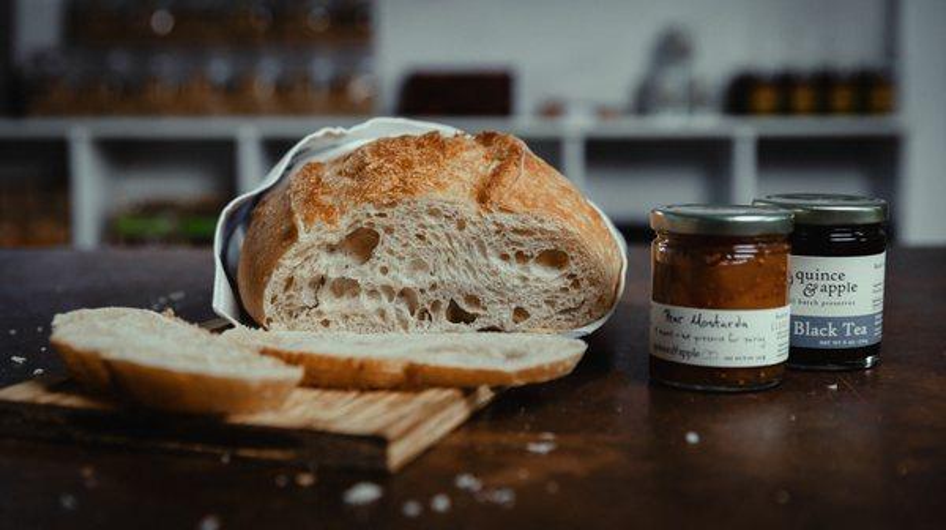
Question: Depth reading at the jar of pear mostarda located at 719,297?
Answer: approx. 27.7in

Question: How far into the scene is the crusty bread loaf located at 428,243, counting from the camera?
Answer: approx. 32.1in

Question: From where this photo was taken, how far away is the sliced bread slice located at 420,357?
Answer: approx. 27.0in

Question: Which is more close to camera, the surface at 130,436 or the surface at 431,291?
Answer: the surface at 130,436

